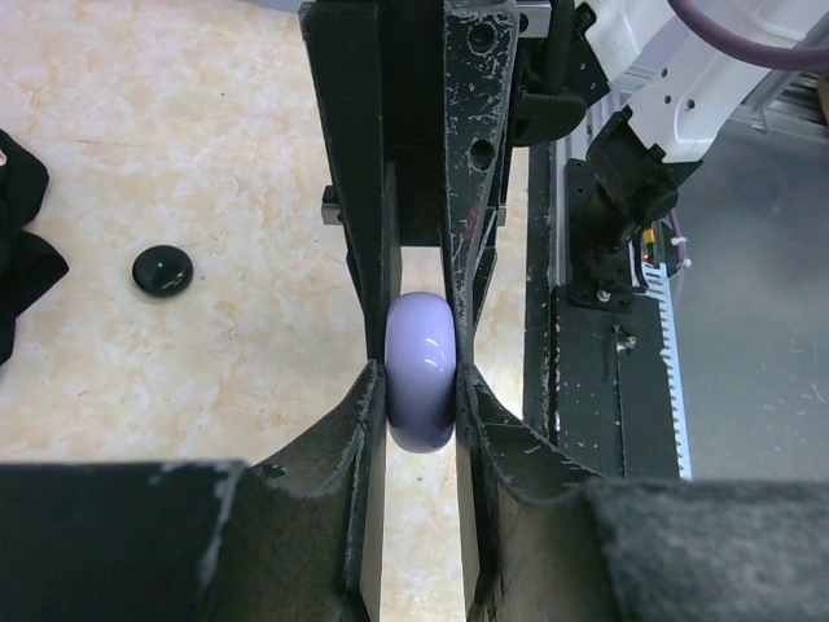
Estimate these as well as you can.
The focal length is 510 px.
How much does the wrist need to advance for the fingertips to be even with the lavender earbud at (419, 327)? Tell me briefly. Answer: Around 0.6 cm forward.
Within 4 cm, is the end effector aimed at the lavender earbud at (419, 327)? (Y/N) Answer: Y
